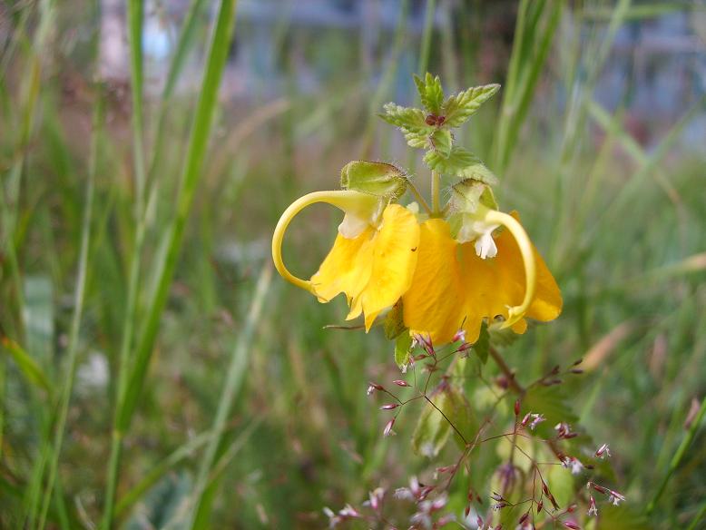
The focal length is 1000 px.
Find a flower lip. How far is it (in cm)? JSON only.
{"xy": [335, 199], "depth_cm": 14.3}
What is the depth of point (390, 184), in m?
0.145
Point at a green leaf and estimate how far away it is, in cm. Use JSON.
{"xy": [460, 165], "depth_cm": 13.9}
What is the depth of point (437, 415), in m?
0.151
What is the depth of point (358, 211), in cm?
14.5
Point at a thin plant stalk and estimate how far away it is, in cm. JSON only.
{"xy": [230, 391], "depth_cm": 20.7}
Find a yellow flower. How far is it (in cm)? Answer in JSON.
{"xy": [478, 280], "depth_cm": 13.9}
